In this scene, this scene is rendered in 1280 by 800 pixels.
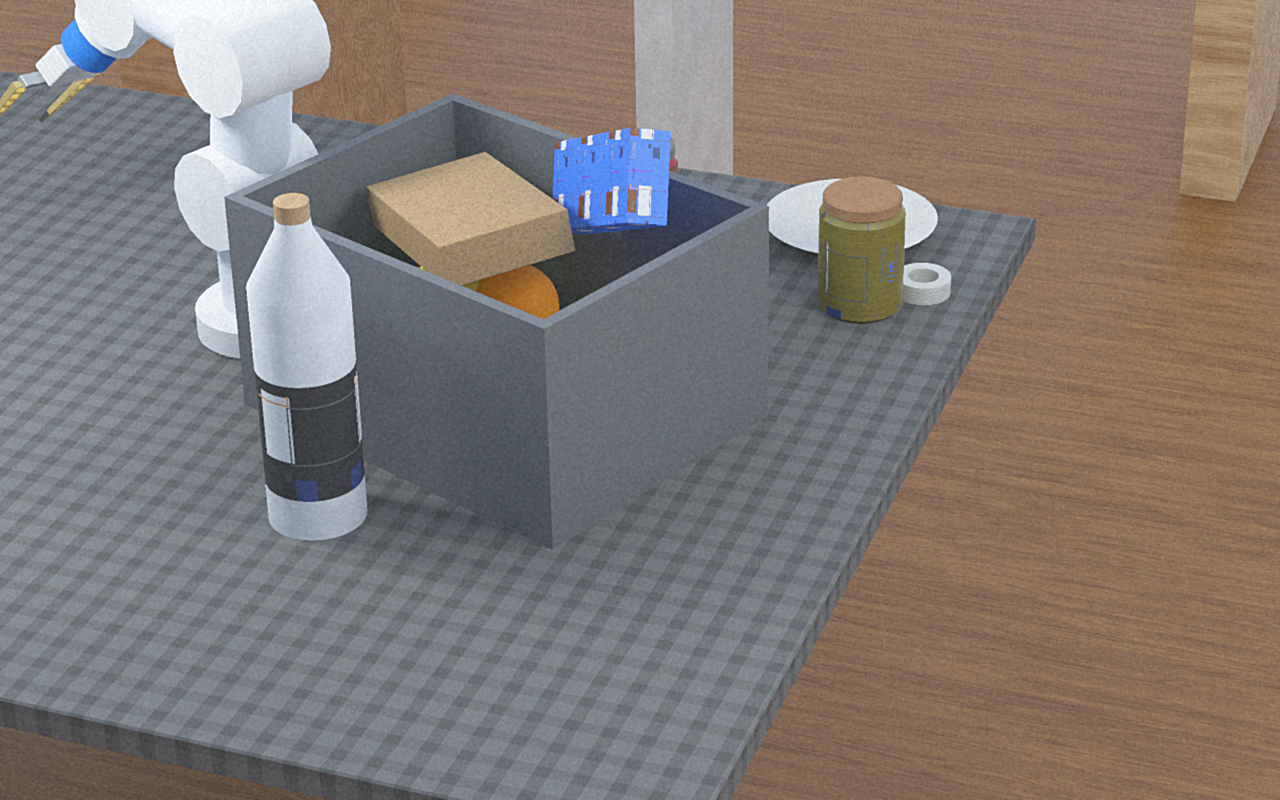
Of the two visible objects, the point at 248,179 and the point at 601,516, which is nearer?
the point at 601,516

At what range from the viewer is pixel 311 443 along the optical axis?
2.455 meters

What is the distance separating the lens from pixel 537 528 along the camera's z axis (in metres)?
2.488

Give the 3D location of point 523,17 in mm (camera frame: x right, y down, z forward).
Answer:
(-213, -700, 5194)

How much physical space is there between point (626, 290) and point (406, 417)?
0.250 metres

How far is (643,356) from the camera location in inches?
98.26

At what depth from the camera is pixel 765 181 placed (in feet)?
10.240

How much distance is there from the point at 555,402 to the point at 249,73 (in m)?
0.461

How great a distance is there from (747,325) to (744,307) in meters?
0.021

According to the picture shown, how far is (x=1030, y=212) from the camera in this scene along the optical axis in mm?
4466

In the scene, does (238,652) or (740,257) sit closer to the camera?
(238,652)

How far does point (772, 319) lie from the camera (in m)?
2.845

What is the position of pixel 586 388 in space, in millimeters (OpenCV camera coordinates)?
(-46, -10, 2447)

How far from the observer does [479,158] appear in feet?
8.946

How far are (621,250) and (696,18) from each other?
1302mm

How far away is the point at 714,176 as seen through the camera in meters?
3.134

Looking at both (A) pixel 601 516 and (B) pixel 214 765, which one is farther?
(A) pixel 601 516
